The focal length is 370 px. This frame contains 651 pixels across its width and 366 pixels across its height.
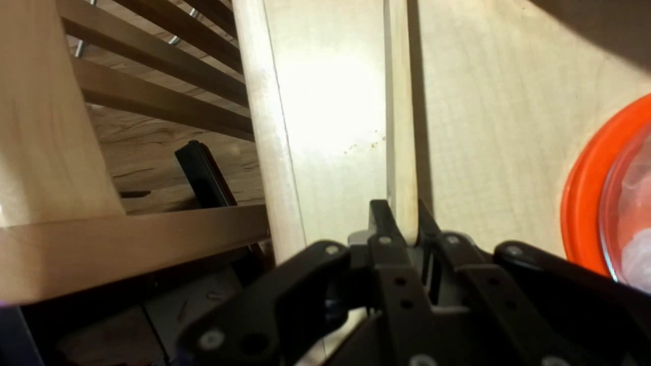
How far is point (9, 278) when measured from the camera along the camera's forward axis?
0.489ft

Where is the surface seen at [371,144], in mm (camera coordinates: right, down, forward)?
(27, -26, 243)

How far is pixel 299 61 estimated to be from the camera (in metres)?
0.252

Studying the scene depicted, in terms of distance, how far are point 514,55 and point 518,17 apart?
2.4 centimetres

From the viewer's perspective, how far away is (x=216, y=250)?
0.267 metres

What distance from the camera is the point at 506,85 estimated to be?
233 millimetres

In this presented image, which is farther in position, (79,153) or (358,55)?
(358,55)

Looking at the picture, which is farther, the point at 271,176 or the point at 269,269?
the point at 269,269

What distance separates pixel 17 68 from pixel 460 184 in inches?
9.47

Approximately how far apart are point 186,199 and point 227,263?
17.12 inches

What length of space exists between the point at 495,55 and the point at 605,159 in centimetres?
8.9

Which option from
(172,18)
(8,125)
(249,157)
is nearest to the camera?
(8,125)

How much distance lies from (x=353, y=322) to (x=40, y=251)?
0.166m

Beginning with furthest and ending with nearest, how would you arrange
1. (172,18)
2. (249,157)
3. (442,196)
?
(249,157) → (172,18) → (442,196)

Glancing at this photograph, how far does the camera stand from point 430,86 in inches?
9.43

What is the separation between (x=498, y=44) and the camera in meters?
0.235

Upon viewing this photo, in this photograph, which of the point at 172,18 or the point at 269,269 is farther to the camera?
the point at 269,269

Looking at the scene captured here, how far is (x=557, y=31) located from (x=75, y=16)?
0.292m

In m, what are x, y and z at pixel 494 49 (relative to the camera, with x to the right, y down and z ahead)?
(0.104, -0.085, 0.235)

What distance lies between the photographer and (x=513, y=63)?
0.233m

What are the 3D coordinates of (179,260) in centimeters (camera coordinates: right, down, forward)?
(-9.1, 4.7, 22.8)

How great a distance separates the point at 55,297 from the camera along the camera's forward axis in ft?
0.516

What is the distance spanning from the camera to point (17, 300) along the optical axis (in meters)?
0.148
